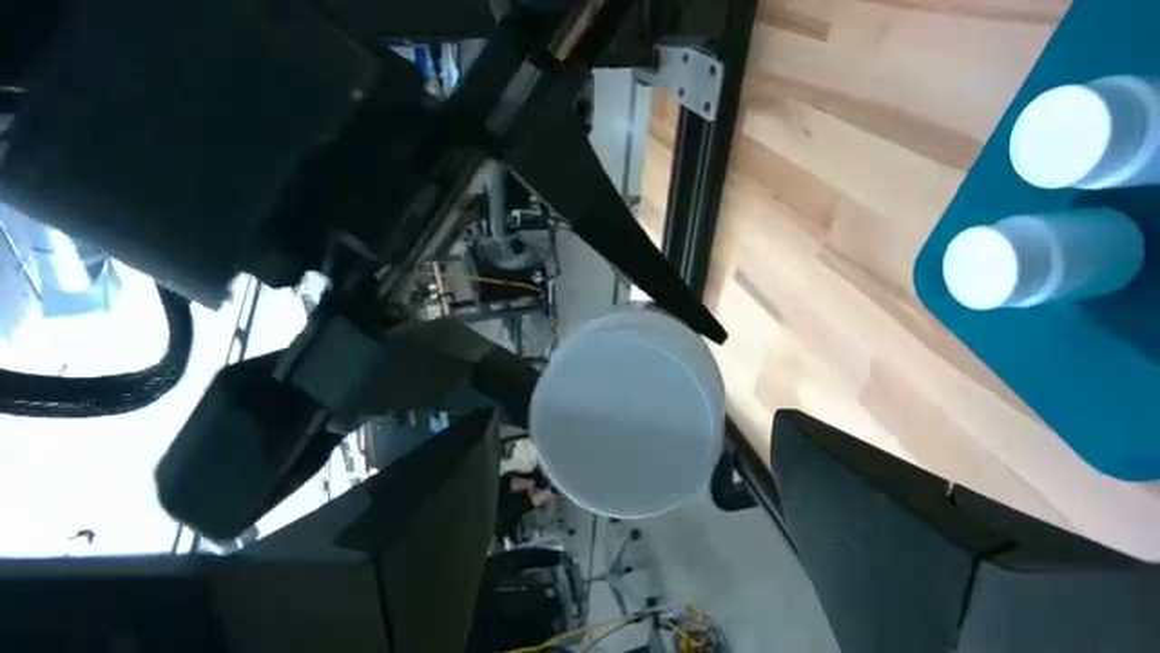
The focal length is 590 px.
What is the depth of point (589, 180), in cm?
14.5
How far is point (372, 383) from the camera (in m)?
0.14
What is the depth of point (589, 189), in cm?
14.6
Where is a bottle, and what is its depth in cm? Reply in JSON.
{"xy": [1024, 262], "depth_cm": 23.4}
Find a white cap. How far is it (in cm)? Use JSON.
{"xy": [626, 419], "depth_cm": 10.8}
